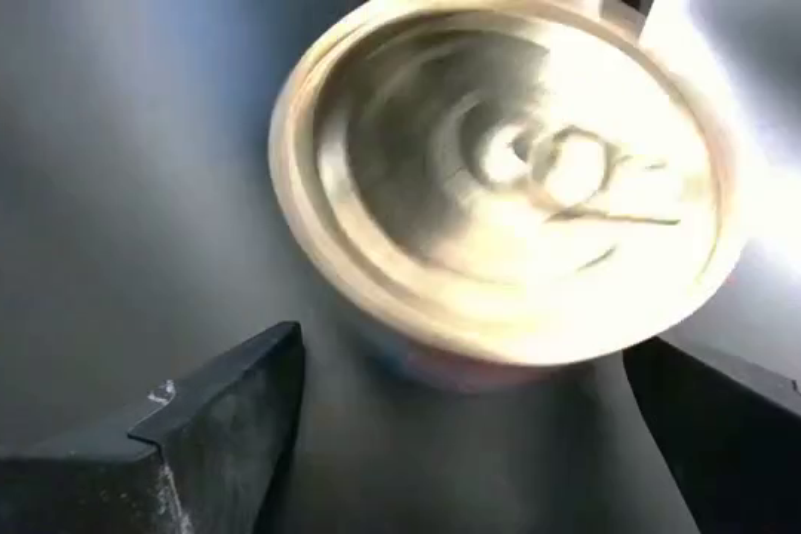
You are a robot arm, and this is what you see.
* **offset from gripper axis to the can:** Right 0.2 cm / up 4.2 cm.
